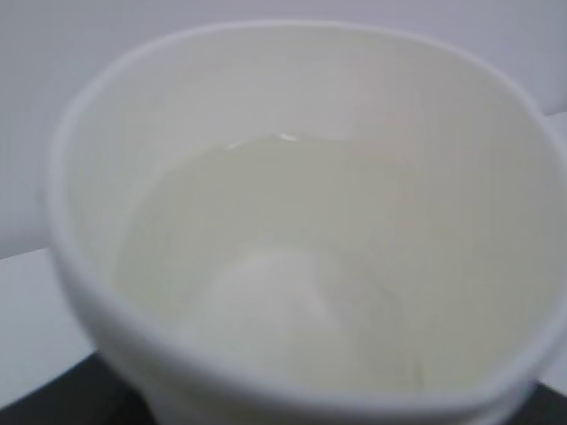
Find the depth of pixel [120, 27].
29.8 centimetres
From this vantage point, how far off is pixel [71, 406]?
6.7 centimetres
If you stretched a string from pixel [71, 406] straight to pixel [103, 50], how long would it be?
28.6 centimetres
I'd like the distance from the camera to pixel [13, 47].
27.4 centimetres
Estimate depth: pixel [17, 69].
28.2 centimetres
